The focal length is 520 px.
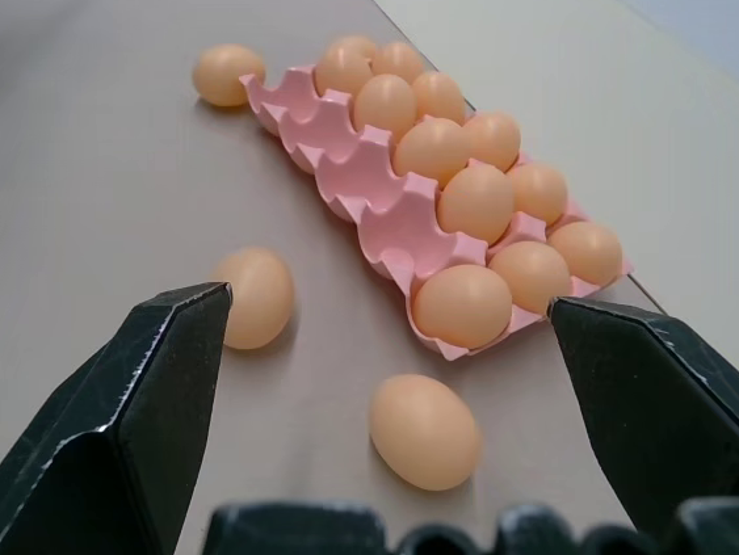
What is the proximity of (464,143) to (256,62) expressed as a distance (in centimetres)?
15.4

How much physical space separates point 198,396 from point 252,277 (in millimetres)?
143

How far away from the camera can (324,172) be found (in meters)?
0.286

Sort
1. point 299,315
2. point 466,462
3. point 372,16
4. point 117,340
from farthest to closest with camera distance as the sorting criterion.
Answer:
point 372,16 > point 299,315 > point 466,462 > point 117,340

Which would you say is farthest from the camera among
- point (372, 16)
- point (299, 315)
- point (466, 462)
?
point (372, 16)

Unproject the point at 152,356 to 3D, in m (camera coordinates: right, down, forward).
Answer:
(-0.027, 0.010, 0.065)

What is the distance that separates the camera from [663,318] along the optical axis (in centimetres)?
7.5

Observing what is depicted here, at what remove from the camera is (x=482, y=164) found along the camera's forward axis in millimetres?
290

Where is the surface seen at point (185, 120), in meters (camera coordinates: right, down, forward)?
(-0.120, -0.103, 0.335)

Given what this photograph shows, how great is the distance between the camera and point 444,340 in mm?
234

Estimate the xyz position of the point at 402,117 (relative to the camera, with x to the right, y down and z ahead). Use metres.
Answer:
(0.020, -0.099, 0.318)

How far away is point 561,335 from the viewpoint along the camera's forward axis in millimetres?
100

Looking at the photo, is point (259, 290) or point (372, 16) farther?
point (372, 16)

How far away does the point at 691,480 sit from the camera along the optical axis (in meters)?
0.065

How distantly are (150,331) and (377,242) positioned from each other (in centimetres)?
20.2

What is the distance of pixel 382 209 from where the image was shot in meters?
0.283

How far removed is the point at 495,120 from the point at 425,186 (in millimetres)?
81

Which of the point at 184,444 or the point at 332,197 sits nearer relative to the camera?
the point at 184,444

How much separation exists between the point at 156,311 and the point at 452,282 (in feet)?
0.584

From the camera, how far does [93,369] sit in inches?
2.45

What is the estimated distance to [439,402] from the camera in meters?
0.200

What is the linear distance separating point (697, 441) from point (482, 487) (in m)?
0.161
